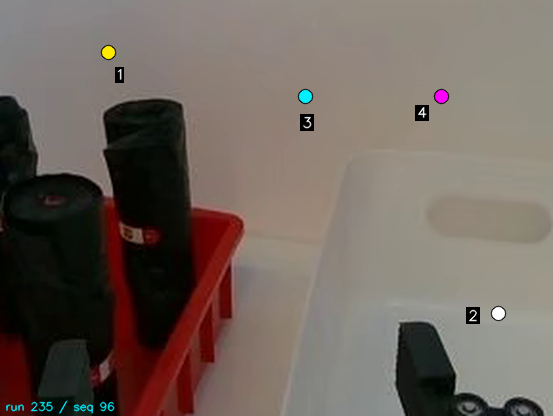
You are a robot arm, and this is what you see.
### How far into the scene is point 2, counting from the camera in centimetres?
53.3 centimetres, roughly.

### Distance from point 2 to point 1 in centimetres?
Estimated: 34.8 centimetres.

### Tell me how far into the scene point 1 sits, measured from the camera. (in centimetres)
I'd say 58.5 centimetres.

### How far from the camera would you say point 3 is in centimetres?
Roughly 56.9 centimetres.

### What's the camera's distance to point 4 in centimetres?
Roughly 54.7 centimetres from the viewpoint.

